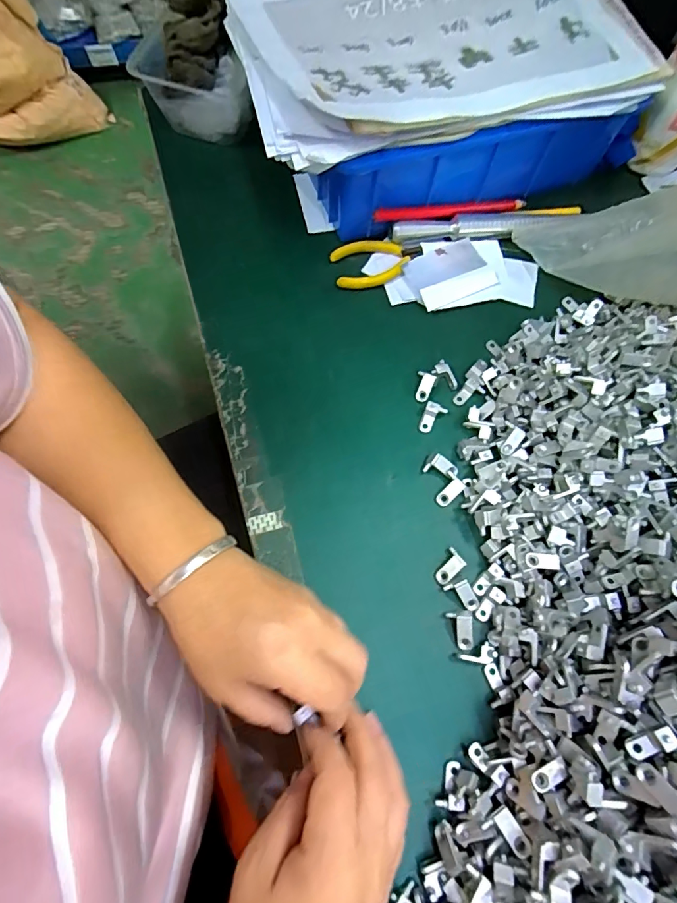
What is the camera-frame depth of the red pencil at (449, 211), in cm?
41.7
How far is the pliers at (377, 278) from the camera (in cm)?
40.6
